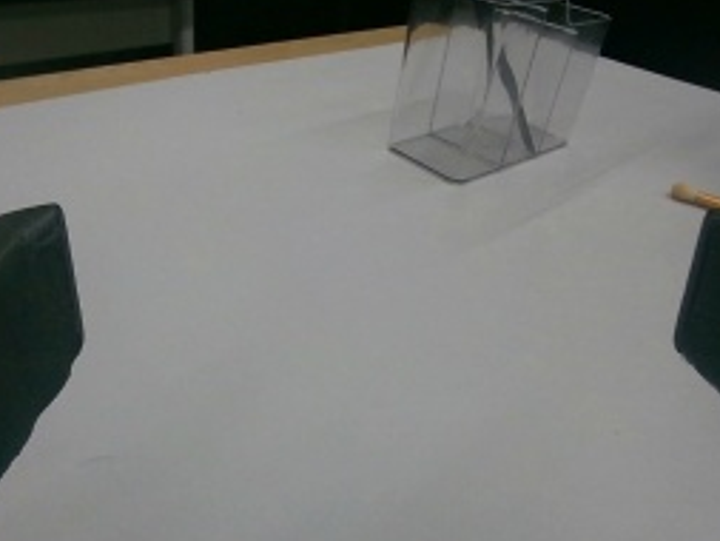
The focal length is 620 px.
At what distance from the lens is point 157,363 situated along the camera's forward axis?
21.5 centimetres

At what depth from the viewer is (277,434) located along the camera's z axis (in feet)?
0.650

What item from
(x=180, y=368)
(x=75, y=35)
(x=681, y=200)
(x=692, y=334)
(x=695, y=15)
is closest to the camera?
(x=692, y=334)

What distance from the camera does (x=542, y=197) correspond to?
1.180ft

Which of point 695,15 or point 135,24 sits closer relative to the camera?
point 695,15

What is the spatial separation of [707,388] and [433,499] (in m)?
0.128

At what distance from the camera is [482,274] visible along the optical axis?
0.946 ft

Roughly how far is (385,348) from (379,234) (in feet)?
0.266

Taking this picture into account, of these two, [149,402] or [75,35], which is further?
[75,35]

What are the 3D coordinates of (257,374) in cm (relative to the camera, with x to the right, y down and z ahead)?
(-3.6, 3.7, 21.8)

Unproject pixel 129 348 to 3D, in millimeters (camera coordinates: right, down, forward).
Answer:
(-83, 28, 219)

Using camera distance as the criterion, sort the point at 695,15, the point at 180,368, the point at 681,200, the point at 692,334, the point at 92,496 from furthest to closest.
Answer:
the point at 695,15, the point at 681,200, the point at 180,368, the point at 92,496, the point at 692,334

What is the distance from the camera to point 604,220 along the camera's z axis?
1.141ft

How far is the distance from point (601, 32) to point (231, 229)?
0.846 feet

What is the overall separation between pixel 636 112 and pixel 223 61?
35.8 cm

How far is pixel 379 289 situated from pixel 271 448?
9.6cm

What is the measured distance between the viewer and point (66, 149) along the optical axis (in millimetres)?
335

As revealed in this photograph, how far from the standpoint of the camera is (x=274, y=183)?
1.093 ft

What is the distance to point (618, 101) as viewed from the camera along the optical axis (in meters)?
0.526

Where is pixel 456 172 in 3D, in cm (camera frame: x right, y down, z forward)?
(5.6, -5.7, 36.0)

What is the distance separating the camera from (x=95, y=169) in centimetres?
32.1

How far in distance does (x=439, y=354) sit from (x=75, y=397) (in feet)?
0.427

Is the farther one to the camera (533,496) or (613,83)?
(613,83)
